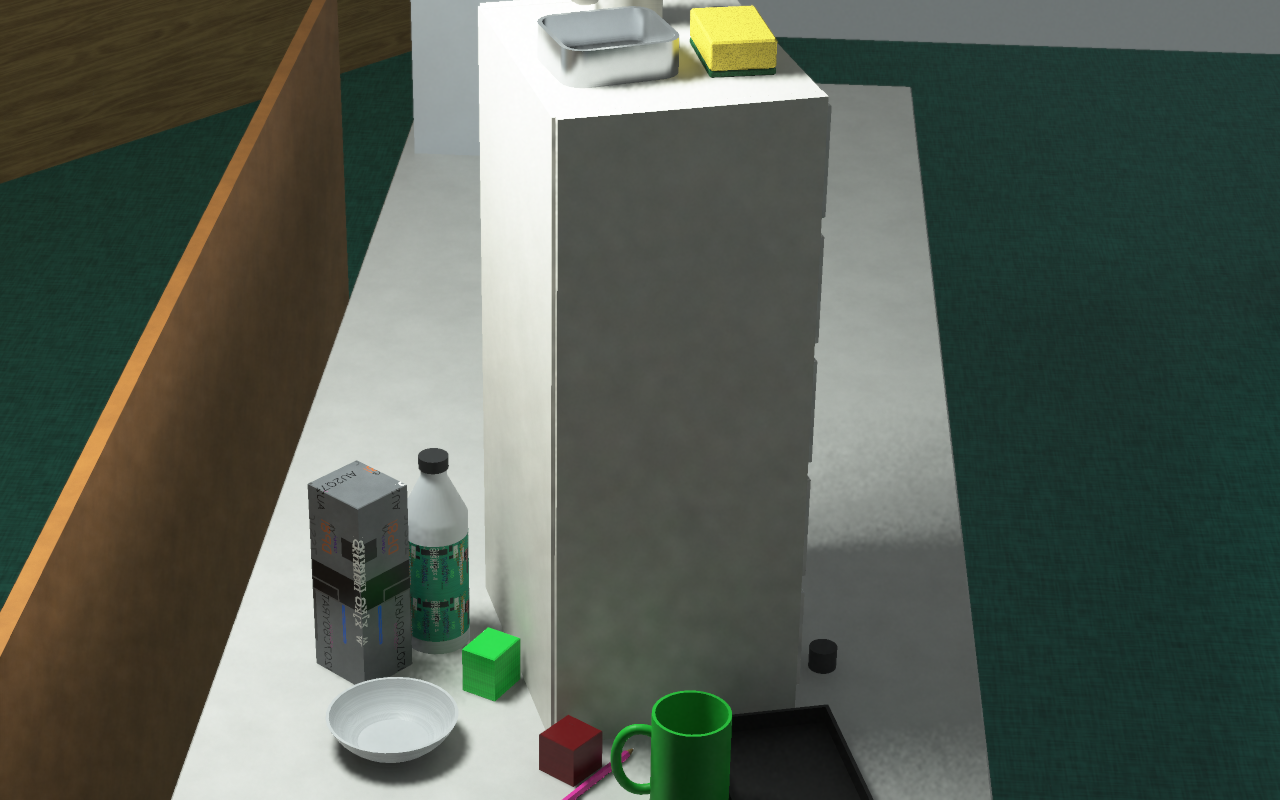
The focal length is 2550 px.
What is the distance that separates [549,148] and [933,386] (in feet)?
3.492

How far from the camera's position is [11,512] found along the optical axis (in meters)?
4.624

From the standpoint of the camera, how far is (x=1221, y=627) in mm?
4354

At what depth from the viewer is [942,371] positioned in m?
3.153

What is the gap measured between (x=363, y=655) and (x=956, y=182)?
3.787m

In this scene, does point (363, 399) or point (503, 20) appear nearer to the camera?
point (503, 20)

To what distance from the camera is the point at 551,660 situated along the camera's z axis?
240.1 cm

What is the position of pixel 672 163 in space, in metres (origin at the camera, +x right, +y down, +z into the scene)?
(0.028, -0.203, 2.187)

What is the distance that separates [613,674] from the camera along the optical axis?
2.418m

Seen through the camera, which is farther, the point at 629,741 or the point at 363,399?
the point at 363,399

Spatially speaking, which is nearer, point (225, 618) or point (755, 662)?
point (755, 662)

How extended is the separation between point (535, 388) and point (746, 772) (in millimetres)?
418

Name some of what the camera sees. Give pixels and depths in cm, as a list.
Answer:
- cube [570, 750]: 236.5 cm
- box [360, 573]: 245.3 cm

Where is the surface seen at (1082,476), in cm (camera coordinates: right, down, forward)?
(83.6, 14.4, 481.0)

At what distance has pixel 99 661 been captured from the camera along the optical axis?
105.19 inches

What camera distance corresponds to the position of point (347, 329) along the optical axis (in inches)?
127.05

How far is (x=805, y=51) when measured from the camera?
684.2cm

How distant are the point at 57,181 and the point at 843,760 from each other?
3974mm
